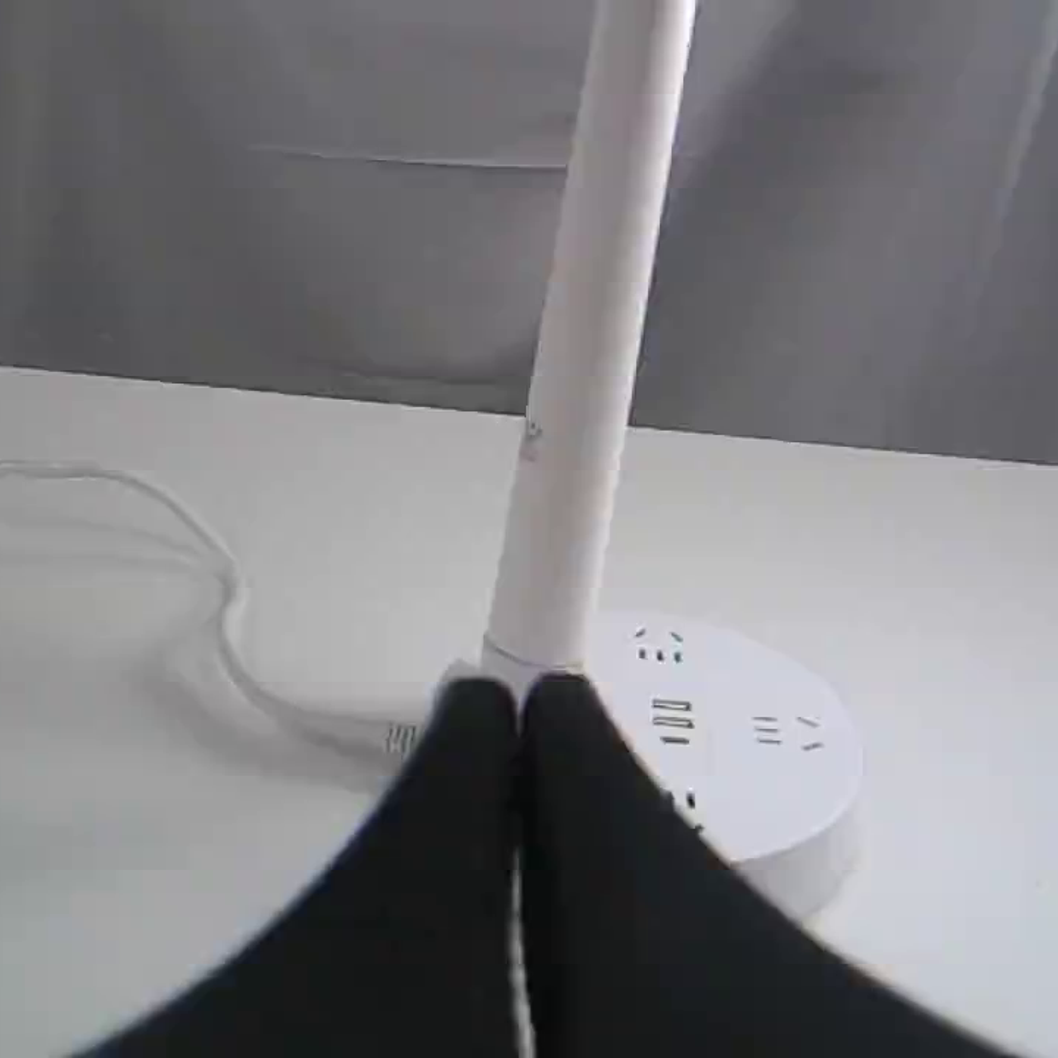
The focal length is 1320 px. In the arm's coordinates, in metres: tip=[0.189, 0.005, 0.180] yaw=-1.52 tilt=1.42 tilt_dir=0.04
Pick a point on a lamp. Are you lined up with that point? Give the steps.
Lamp: pixel (585, 368)
Where the gripper would land if lowered vertically: below the image
Gap right in the image ≈ 0.030 m
Gap up in the image ≈ 0.262 m
Image right, in the arm's axes = (cos(yaw), sin(yaw)) = (cos(-1.52), sin(-1.52)) = (0.051, -0.999)
Image up, in the arm's axes = (-sin(yaw), cos(yaw)) = (0.999, 0.051)
Move = gap right × image right + gap up × image up = 0.030 × (0.051, -0.999) + 0.262 × (0.999, 0.051) = (0.263, -0.017) m
Target = tip + move = (0.189, 0.005) + (0.263, -0.017) = (0.452, -0.012) m
Length of the move = √(0.263² + (-0.017)²) = 0.264 m
Lined up (within 0.02 m)? 0.264 ≥ 0.02, so no
